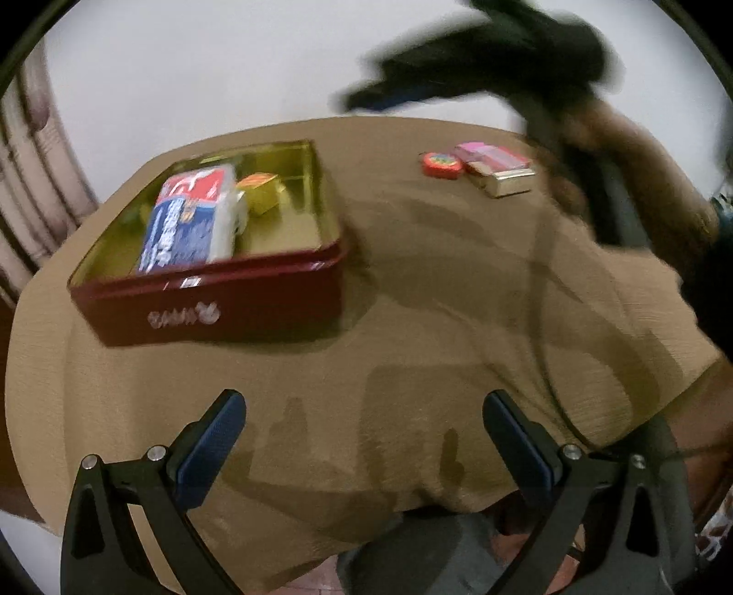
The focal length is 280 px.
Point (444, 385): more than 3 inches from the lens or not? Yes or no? yes
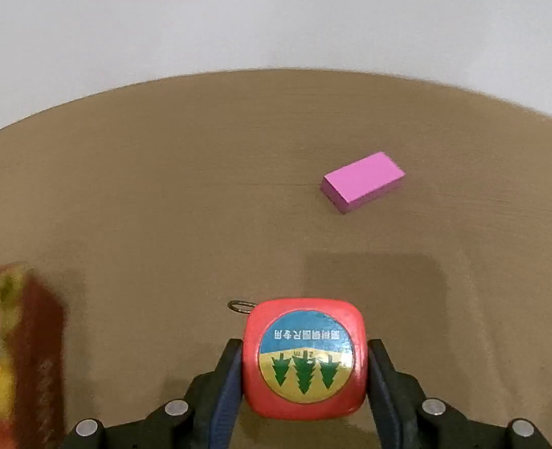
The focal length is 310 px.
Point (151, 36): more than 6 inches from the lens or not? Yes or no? yes
